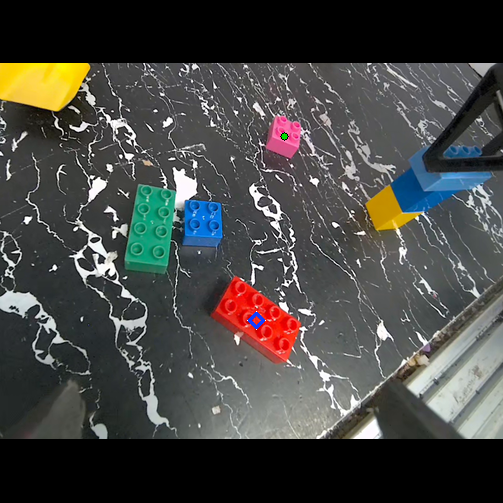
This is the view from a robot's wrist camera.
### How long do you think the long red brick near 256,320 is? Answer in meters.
0.063

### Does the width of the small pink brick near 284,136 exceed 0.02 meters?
yes

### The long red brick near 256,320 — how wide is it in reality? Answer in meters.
0.034

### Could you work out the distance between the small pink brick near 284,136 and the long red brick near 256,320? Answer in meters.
0.185

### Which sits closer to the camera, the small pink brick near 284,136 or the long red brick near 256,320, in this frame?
long red brick

